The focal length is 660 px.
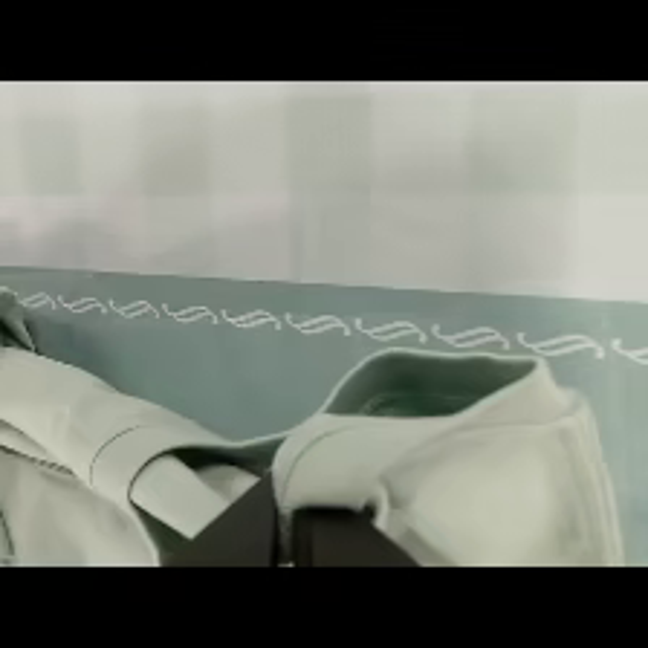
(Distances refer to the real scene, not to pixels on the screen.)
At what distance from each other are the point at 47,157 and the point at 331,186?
0.17 meters

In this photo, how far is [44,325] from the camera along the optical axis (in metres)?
0.40

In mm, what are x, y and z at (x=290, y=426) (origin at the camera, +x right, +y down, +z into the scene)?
(5, 34, 341)

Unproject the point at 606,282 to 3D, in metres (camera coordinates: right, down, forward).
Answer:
(0.130, -0.031, 0.266)

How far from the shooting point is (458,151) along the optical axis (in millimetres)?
280

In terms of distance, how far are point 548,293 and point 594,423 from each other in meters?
0.06

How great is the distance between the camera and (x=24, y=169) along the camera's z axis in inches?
15.00

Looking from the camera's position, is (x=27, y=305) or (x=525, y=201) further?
(x=27, y=305)

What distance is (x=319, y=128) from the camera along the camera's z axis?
303 millimetres

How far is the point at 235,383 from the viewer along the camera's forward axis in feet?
1.15

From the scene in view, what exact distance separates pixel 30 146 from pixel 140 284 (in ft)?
0.34

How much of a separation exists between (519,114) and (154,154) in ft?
0.58

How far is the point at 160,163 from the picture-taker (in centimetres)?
34.3

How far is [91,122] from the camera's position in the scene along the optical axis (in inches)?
13.96

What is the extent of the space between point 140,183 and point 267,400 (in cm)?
13.3

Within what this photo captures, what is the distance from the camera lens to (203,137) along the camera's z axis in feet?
1.08

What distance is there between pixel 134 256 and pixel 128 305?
0.03 m

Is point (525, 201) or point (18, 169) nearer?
point (525, 201)

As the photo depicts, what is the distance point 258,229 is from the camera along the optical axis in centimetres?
32.8

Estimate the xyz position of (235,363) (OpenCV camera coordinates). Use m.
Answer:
(-0.024, 0.002, 0.349)
